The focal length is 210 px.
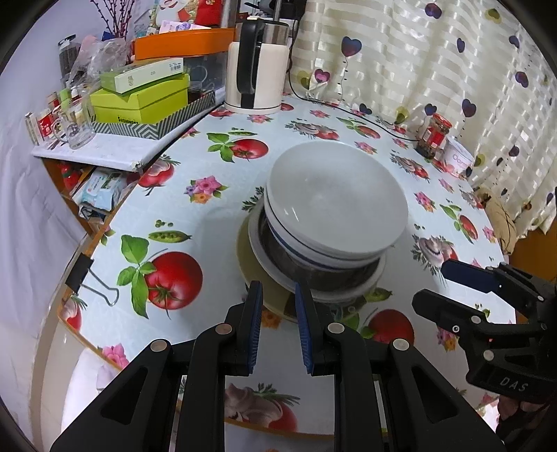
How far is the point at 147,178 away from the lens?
0.28 m

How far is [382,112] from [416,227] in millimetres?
469

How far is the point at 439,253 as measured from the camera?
0.27 meters

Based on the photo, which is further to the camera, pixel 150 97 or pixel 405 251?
pixel 150 97

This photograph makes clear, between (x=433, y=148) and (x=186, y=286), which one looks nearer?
(x=186, y=286)

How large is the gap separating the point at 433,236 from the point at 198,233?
0.36m

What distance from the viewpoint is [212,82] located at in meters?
0.50

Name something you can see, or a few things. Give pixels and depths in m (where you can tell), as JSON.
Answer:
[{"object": "white electric kettle", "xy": [256, 68]}, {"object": "tomato-print tablecloth", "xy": [180, 211], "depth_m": 0.251}]

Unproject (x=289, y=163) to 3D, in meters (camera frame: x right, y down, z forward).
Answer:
(0.010, -0.053, 0.158)

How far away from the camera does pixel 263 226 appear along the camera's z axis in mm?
175

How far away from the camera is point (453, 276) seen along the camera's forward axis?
136 mm

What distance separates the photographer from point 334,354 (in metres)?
0.07

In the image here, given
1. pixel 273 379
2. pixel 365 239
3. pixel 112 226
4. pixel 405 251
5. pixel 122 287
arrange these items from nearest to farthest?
1. pixel 365 239
2. pixel 273 379
3. pixel 122 287
4. pixel 112 226
5. pixel 405 251

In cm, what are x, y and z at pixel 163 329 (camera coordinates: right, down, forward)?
(-10.8, 9.1, 16.9)

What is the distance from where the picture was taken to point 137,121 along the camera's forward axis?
1.067 ft

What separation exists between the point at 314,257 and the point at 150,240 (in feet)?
0.64

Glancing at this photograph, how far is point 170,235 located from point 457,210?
1.806ft

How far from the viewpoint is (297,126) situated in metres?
0.43
